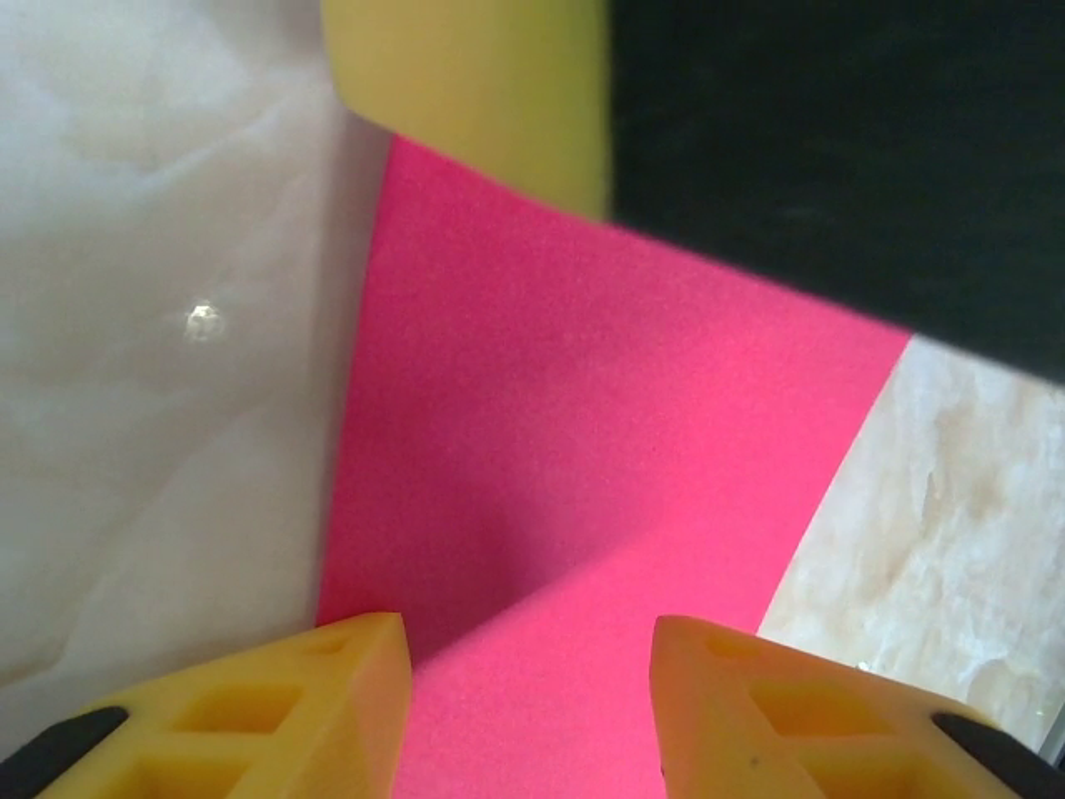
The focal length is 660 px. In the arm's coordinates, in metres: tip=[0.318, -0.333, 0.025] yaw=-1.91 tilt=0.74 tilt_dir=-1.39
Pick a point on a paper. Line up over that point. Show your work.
Paper: pixel (599, 451)
Where the gripper would land: (482, 617)
Gap right in the image ≈ 0.022 m
Gap up in the image ≈ 0.025 m
Image right, in the arm's axes = (cos(yaw), sin(yaw)) = (cos(-1.91), sin(-1.91)) = (-0.333, -0.943)
Image up, in the arm's axes = (-sin(yaw), cos(yaw)) = (0.943, -0.333)
Move = gap right × image right + gap up × image up = 0.022 × (-0.333, -0.943) + 0.025 × (0.943, -0.333) = (0.016, -0.029) m
Target = tip + move = (0.318, -0.333) + (0.016, -0.029) = (0.334, -0.362) m
Distance to move = √(0.016² + (-0.029)²) = 0.033 m
Lined up before moving (within 0.02 m)? 0.033 ≥ 0.02, so no
